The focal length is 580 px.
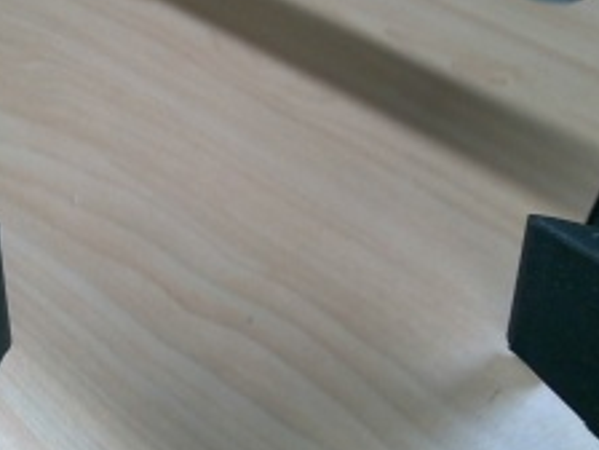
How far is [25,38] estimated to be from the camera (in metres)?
0.29

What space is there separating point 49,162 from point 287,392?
14.7cm

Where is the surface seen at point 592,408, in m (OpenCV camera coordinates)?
(0.040, 0.026, 0.090)

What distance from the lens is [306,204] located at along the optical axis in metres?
0.26

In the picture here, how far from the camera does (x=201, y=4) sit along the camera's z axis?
31.4 cm

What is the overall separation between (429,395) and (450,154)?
112 mm

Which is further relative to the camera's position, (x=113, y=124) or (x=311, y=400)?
(x=113, y=124)

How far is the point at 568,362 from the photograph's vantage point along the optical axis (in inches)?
3.67

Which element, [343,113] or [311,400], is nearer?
[311,400]

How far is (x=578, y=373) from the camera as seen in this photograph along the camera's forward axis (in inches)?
3.60

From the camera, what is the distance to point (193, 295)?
0.23 meters

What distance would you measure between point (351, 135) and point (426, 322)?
9.3 centimetres

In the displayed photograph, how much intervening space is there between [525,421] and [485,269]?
0.194 feet

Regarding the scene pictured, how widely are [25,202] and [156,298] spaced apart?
7.6 cm

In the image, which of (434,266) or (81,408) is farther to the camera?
(434,266)

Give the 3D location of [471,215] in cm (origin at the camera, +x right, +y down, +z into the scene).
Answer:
(7.2, -0.4, 26.3)

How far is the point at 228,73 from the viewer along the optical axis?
0.29 m

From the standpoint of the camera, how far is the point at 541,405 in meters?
0.23

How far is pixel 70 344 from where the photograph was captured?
0.21 metres

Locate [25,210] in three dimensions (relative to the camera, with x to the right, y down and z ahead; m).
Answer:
(-0.120, -0.006, 0.240)

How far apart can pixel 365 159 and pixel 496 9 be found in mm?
131
